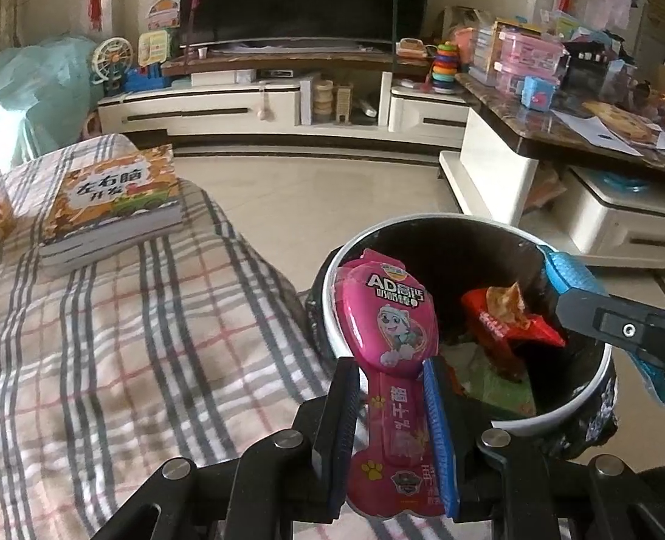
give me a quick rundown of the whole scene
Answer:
It's a cluttered living room with a TV on a low white cabinet along the back and a plaid-covered surface with thick books on the left. The gripper is holding a pink cartoon-printed package in front of a lined trash can that already has some wrappers in it. On the right there's a dark-topped counter piled with boxes and odds and ends.
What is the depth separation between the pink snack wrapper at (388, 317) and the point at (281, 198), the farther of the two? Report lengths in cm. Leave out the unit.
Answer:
126.5
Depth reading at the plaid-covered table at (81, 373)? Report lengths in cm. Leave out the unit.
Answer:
21.3
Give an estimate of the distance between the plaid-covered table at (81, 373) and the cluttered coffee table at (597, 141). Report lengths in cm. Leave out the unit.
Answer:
107.1
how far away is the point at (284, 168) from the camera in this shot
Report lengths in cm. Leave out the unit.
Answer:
157.4
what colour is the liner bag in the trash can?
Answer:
black
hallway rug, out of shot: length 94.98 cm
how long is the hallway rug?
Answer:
The hallway rug is 94.98 cm long.
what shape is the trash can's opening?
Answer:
round
